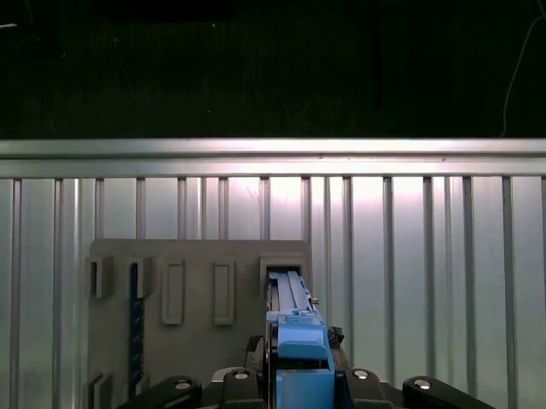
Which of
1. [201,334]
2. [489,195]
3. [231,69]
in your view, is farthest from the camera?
[231,69]

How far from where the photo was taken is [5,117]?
1.131m

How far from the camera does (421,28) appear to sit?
116.2 centimetres

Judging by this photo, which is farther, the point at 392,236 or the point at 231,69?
the point at 231,69

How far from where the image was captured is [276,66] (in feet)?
3.753

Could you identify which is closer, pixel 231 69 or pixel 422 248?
pixel 422 248

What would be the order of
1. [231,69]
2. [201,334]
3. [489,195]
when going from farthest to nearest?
[231,69]
[489,195]
[201,334]

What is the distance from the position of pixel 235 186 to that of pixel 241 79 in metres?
0.918

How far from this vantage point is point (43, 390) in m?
0.314

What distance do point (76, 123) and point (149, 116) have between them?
9.88 inches

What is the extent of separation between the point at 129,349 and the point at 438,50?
1.304 meters

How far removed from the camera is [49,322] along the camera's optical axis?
1.035 feet

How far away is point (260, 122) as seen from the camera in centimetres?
113.5

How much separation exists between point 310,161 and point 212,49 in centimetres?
98.3

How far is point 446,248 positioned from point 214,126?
93.8cm

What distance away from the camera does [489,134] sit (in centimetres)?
115.8

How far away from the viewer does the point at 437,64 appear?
115.9 cm

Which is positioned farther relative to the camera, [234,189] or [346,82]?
[346,82]

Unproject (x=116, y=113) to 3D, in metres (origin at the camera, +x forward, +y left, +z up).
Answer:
(1.130, 0.528, 0.319)

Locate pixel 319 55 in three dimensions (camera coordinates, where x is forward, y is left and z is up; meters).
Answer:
(1.149, -0.158, 0.522)

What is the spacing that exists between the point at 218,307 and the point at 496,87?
4.266 feet

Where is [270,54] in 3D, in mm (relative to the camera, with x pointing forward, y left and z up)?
(1145, 11, 523)

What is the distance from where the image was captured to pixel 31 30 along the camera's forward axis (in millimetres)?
1131
